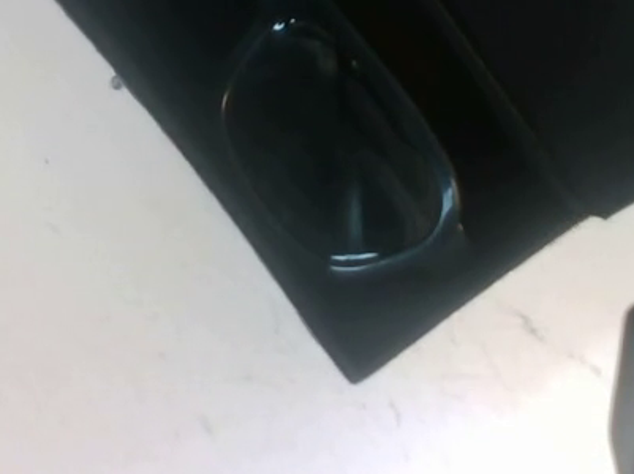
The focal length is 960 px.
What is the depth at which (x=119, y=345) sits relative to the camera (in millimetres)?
241

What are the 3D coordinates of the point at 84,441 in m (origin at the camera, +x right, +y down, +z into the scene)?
(-0.058, 0.051, 0.245)

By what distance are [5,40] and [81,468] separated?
10.8 cm

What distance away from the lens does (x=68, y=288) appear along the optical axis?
0.237m

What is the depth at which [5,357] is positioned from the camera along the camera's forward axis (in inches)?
9.47

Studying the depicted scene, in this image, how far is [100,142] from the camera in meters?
0.230

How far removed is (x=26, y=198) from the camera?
0.763 ft

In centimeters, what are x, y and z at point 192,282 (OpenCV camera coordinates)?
(-3.1, 1.1, 23.8)

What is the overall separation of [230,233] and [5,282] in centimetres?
5.6

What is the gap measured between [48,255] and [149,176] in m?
0.031

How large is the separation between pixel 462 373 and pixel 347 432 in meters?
0.033

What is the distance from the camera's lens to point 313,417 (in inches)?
9.77

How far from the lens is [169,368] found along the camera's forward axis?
243 mm

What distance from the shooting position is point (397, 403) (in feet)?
0.817

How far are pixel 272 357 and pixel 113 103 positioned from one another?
0.243ft

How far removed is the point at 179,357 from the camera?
24.2 cm

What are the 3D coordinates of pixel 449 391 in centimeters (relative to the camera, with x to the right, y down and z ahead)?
(3.4, 4.0, 24.9)

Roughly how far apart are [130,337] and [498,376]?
3.72 inches
